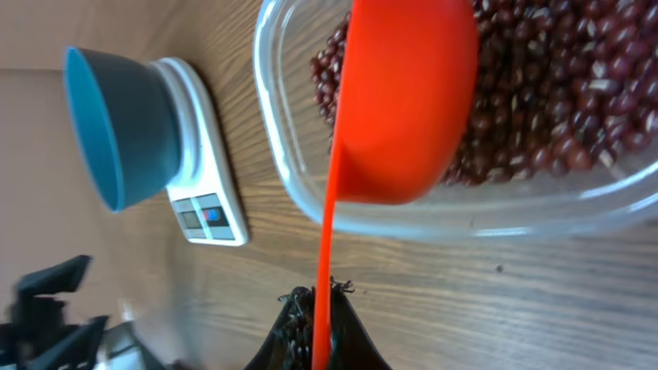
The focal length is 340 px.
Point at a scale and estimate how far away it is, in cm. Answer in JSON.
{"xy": [199, 189], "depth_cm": 37.4}
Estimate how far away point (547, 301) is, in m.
0.163
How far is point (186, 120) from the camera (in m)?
0.328
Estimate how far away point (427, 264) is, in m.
0.209
